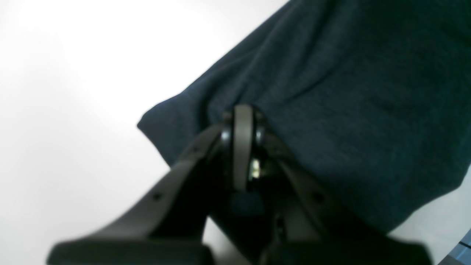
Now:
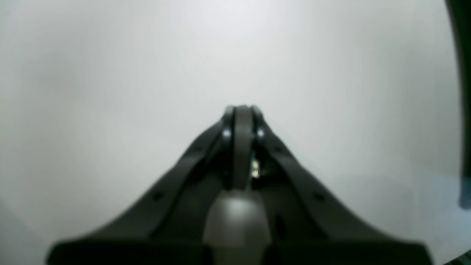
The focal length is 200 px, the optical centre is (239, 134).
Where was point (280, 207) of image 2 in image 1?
on the gripper
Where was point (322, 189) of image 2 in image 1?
on the gripper
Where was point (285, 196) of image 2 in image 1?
on the gripper
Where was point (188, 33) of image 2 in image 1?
out of view
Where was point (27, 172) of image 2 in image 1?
out of view
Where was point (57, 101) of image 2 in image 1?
out of view
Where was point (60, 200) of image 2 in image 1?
out of view
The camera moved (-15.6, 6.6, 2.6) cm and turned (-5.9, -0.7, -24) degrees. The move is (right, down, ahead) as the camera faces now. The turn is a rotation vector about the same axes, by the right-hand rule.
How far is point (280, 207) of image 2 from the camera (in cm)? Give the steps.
Same point in image 1: it moves with the camera, so can't triangulate
Estimated depth ≈ 7.6 cm
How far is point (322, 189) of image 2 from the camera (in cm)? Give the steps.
Same point in image 1: it moves with the camera, so can't triangulate
Estimated depth ≈ 6.7 cm
